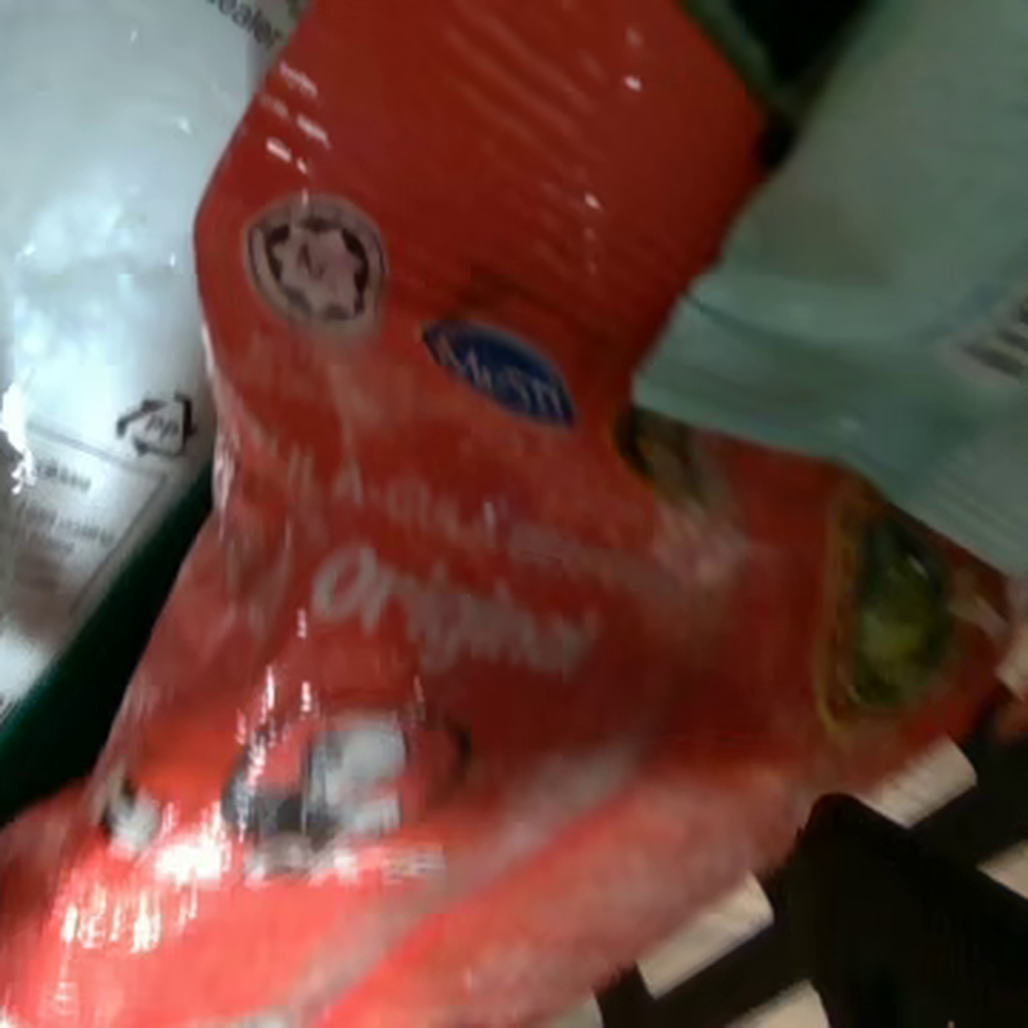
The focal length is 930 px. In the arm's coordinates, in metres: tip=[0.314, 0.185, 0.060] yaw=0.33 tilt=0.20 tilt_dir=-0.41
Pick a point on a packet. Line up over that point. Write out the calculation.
Packet: pixel (935, 329)
Where the gripper would land: (377, 843)
Gap right in the image ≈ 0.045 m
Gap up in the image ≈ 0.053 m
Image right, in the arm's axes = (cos(yaw), sin(yaw)) = (cos(0.33), sin(0.33)) = (0.946, 0.324)
Image up, in the arm's axes = (-sin(yaw), cos(yaw)) = (-0.324, 0.946)
Move = gap right * image right + gap up * image up = 0.045 * (0.946, 0.324) + 0.053 * (-0.324, 0.946) = (0.025, 0.065) m
Goal = tip + move = (0.314, 0.185) + (0.025, 0.065) = (0.339, 0.250) m
Distance to move = sqrt(0.025^2 + 0.065^2) = 0.070 m
Lined up before moving (within 0.02 m)? 0.070 >= 0.02, so no
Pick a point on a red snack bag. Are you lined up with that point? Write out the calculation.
Red snack bag: pixel (523, 669)
Where the gripper would land: (377, 843)
Gap right in the image ≈ 0.011 m
Gap up in the image ≈ 0.029 m
Image right, in the arm's axes = (cos(yaw), sin(yaw)) = (cos(0.33), sin(0.33)) = (0.946, 0.324)
Image up, in the arm's axes = (-sin(yaw), cos(yaw)) = (-0.324, 0.946)
Move = gap right * image right + gap up * image up = 0.011 * (0.946, 0.324) + 0.029 * (-0.324, 0.946) = (0.001, 0.031) m
Goal = tip + move = (0.314, 0.185) + (0.001, 0.031) = (0.315, 0.216) m
Distance to move = sqrt(0.001^2 + 0.031^2) = 0.031 m
Lined up (within 0.02 m)? 0.031 >= 0.02, so no
